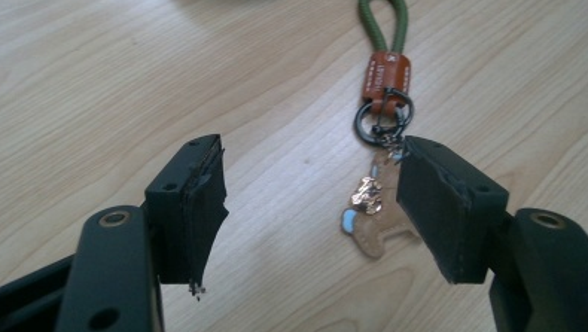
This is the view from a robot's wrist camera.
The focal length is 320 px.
depth from camera for the spot at (553, 139)
I need it in cm. Leave out the unit. -> 18.6
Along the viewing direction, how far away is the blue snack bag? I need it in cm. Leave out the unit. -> Not in this picture.
Estimate depth: the small tan charm. I need it in cm. Leave out the unit. -> 16.6
Camera distance of the spot at (508, 185)? I need it in cm. Leave out the unit. -> 17.6
